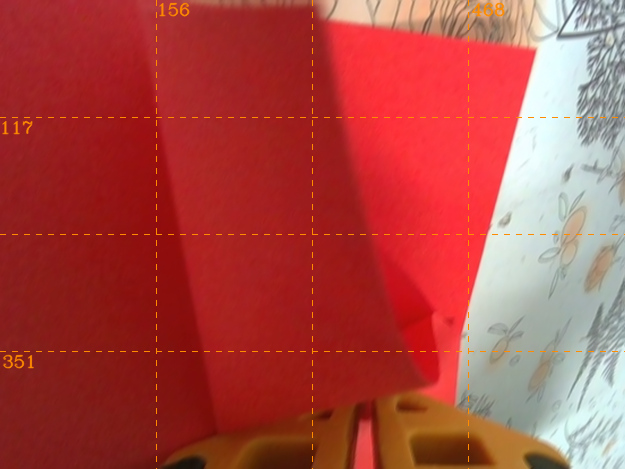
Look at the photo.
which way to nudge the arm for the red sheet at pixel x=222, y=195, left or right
left
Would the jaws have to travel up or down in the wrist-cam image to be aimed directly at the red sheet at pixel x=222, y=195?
up
